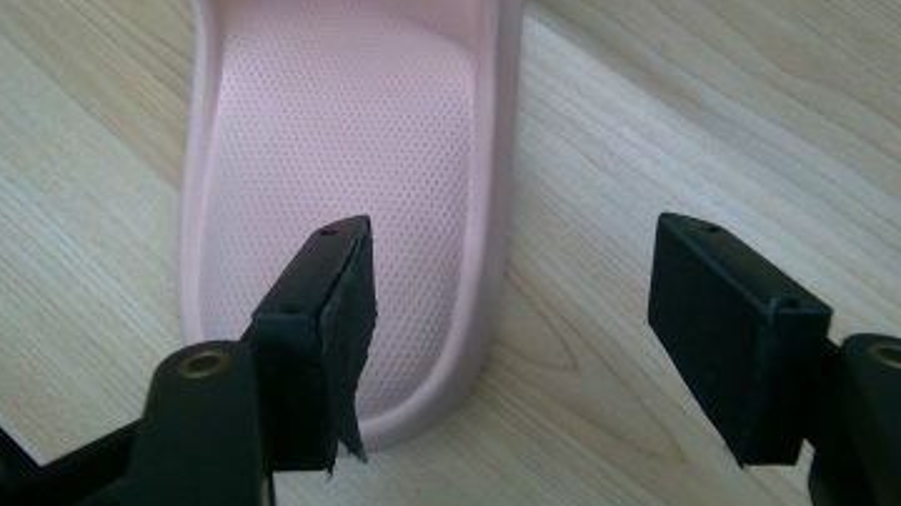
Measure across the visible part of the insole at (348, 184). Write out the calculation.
Real span ≈ 8.9 cm
Opposite edges: (183, 184), (511, 184)
Span in pixels = 511 - 183 = 328 px
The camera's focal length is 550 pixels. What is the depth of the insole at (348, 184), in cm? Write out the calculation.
Depth = focal length × real span / span in pixels = 550 × 8.9 / 328 = 14.9 cm
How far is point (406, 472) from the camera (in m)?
0.155
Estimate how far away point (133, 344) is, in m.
0.162
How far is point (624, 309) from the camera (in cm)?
16.5
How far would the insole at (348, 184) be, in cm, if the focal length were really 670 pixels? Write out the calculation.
Depth = focal length × real span / span in pixels = 670 × 8.9 / 328 = 18.2 cm
